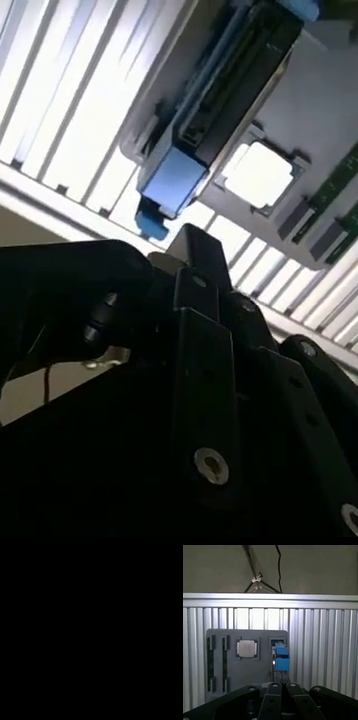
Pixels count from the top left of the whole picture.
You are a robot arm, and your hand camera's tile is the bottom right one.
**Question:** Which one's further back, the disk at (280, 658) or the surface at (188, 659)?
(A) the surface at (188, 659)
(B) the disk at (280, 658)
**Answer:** (A) the surface at (188, 659)

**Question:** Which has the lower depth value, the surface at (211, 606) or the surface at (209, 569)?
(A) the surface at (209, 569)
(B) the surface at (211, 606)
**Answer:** (B) the surface at (211, 606)

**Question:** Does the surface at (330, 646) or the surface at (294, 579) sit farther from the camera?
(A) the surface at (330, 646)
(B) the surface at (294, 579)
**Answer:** (B) the surface at (294, 579)

